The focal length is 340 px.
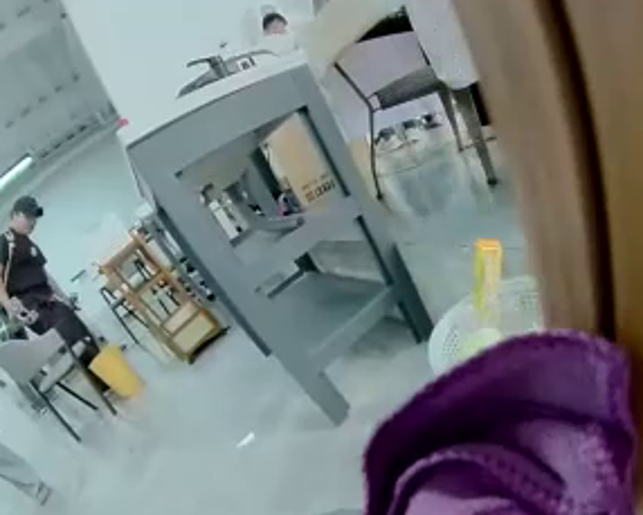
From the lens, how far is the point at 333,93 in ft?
4.102

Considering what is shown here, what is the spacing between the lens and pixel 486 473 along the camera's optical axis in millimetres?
66

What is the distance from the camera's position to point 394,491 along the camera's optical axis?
78 millimetres

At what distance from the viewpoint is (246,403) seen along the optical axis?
3.951 ft

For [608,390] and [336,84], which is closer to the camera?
[608,390]

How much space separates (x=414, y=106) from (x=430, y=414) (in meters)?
1.327

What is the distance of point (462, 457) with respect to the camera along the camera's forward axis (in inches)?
2.77

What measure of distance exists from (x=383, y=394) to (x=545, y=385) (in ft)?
2.703

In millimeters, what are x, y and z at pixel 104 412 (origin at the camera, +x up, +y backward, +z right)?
(-989, -2190, -1601)

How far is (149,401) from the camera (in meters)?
1.835

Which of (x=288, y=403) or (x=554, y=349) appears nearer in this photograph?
(x=554, y=349)

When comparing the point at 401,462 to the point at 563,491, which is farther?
the point at 401,462

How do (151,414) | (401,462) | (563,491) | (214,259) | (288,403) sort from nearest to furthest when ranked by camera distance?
(563,491), (401,462), (214,259), (288,403), (151,414)

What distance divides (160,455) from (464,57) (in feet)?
5.667

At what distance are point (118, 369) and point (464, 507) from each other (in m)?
2.523

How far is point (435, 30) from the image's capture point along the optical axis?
0.771 meters

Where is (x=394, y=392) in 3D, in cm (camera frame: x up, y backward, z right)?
(-34.1, -80.4, 17.7)

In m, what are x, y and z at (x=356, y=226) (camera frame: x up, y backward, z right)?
(0.080, -0.874, 0.085)

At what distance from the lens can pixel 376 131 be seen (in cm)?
132.5

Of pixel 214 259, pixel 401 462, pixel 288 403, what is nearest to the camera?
pixel 401 462

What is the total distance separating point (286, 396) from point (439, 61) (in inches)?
42.28

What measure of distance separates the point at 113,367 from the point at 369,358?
6.223 feet

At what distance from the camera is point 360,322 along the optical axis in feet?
2.938
